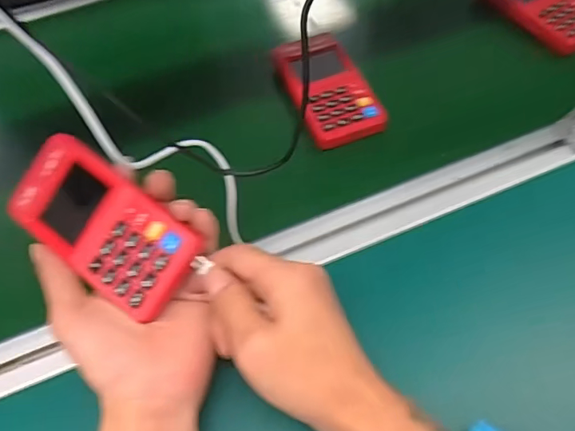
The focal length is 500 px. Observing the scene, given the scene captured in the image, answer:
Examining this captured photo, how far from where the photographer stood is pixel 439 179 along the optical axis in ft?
1.436

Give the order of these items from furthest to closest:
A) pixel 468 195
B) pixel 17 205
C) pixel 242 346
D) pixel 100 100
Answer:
pixel 100 100, pixel 468 195, pixel 17 205, pixel 242 346

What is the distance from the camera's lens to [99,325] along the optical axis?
0.314 m

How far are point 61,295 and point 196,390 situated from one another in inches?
4.24

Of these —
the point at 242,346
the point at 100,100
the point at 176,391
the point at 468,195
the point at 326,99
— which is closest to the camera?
the point at 242,346

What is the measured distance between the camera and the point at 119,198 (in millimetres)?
327

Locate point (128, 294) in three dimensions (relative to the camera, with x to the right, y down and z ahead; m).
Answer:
(-0.103, 0.052, 0.322)

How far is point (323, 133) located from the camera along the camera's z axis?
1.482ft

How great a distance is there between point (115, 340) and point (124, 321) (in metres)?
0.013

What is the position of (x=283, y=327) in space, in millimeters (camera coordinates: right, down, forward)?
(-2, 63, 277)

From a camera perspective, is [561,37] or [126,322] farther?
[561,37]

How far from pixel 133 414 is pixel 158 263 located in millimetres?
91

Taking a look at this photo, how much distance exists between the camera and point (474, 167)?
440 mm

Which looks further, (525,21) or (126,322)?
(525,21)

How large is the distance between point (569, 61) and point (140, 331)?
468mm

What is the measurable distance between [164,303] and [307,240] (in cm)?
14.2

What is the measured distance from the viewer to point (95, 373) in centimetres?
30.4

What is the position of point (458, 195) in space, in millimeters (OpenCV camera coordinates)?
(147, -17, 425)

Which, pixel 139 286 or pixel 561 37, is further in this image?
pixel 561 37

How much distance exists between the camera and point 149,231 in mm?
322

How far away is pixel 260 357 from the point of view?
0.274 m

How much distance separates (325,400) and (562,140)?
1.094 ft

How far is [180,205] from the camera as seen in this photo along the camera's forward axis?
0.317m
